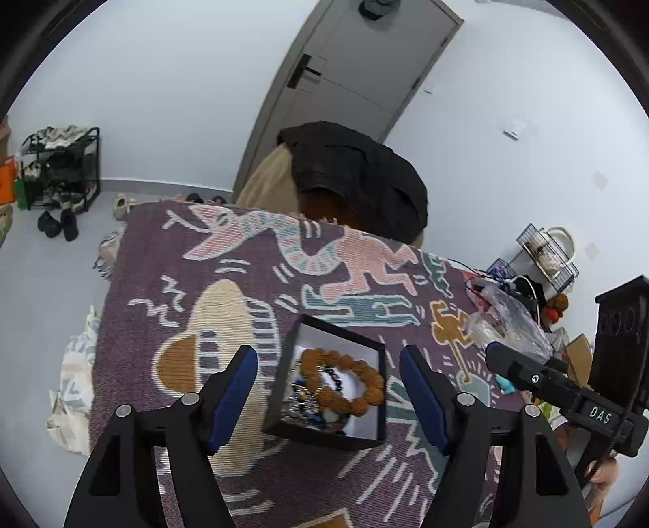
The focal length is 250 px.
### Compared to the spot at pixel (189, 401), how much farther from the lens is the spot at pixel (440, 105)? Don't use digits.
One hundred six centimetres

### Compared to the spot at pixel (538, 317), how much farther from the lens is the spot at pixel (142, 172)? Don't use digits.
Sixty-two centimetres

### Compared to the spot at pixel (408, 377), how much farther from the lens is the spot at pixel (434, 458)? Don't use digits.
Fifteen centimetres

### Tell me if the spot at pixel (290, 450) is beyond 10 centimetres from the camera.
Yep

